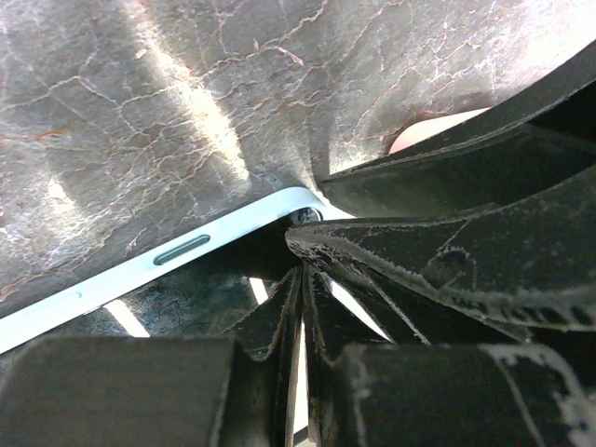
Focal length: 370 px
Where along the depth axis is the surface at (x=142, y=120), counting from the camera?
1) 5.7 centimeters 2) 3.3 centimeters 3) 9.6 centimeters
Answer: 3
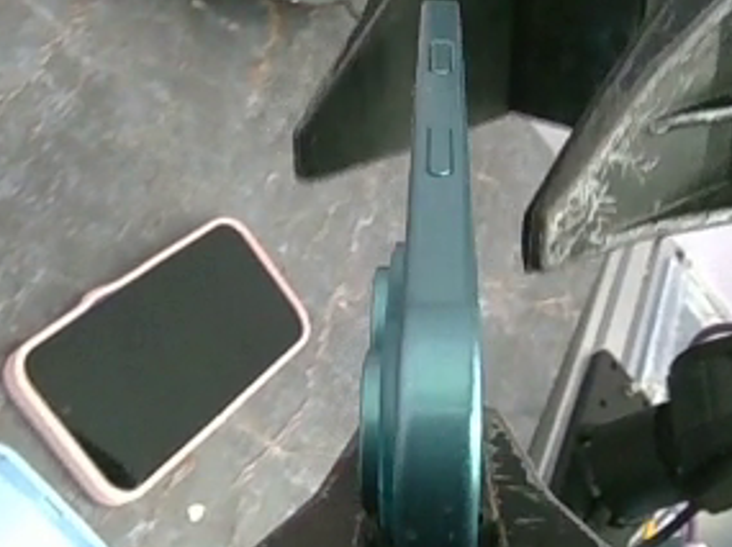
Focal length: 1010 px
Where along the depth axis is the surface at (x=232, y=286), counting from the camera?
1) 10.0 centimeters 2) 16.9 centimeters 3) 48.9 centimeters 4) 28.8 centimeters
Answer: 3
